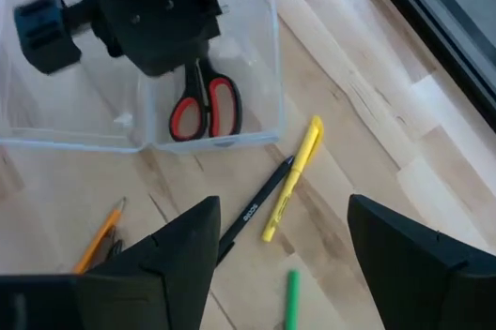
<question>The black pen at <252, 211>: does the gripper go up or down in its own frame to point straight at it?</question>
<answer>down</answer>
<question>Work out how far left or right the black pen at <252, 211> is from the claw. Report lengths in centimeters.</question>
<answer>left by 2.0 cm</answer>
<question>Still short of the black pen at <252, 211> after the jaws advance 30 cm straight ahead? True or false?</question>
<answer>false</answer>
